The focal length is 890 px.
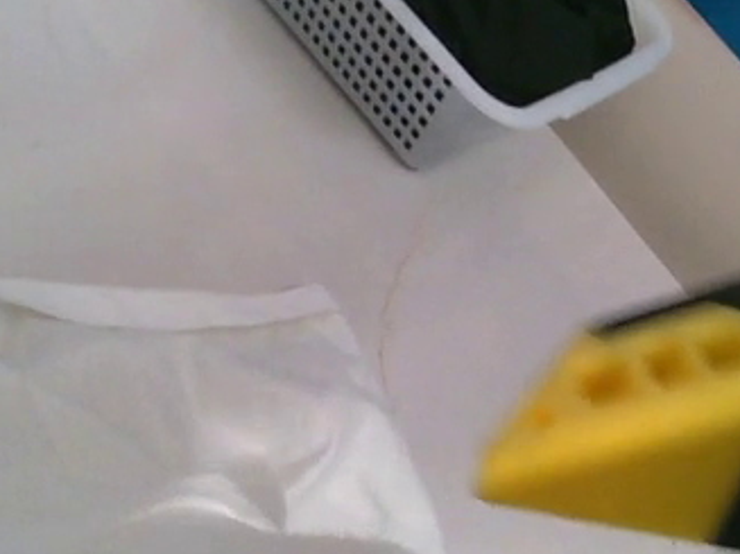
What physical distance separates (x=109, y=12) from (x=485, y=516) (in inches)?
14.52

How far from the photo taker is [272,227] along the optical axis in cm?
51.6

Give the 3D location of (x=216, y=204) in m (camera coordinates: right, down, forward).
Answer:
(-0.086, -0.040, 0.505)

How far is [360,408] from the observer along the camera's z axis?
46.3 cm

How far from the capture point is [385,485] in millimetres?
450

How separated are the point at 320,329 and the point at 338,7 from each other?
207mm

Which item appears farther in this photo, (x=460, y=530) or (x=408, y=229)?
(x=408, y=229)

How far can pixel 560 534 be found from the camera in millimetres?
491

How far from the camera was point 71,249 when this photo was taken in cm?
44.6

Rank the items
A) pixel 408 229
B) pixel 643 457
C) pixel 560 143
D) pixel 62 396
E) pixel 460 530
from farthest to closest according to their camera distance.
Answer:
pixel 560 143 → pixel 408 229 → pixel 460 530 → pixel 62 396 → pixel 643 457

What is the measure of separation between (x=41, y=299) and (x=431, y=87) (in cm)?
25.2

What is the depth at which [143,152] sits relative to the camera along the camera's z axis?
0.501m

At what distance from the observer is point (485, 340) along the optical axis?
548 millimetres

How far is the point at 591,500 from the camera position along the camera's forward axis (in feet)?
0.575

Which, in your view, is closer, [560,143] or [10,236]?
[10,236]

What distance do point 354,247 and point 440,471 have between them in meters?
0.144

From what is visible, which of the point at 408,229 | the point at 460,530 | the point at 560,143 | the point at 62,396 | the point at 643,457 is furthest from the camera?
the point at 560,143

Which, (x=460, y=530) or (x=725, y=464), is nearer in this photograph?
(x=725, y=464)

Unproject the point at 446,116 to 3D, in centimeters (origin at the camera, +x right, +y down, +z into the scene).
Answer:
(4.7, -9.6, 54.0)

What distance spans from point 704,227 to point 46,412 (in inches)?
20.86

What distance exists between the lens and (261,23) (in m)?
0.607

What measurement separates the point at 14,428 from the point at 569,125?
1.727 ft

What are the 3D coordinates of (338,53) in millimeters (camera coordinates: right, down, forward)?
(-20, -143, 579)
